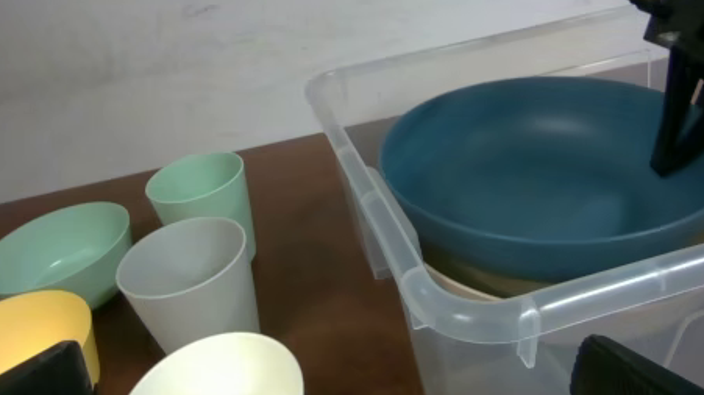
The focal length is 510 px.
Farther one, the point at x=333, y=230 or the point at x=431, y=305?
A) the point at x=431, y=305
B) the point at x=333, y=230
B
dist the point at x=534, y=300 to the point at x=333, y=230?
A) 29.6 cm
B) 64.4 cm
A
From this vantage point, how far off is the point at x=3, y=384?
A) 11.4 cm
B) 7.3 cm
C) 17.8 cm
B
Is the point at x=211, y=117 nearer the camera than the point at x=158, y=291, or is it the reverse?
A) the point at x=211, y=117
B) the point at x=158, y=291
B
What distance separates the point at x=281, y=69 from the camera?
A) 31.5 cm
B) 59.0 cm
B
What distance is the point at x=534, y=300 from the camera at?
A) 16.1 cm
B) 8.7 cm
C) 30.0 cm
A
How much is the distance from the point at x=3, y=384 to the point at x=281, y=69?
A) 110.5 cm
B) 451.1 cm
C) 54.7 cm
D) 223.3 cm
C
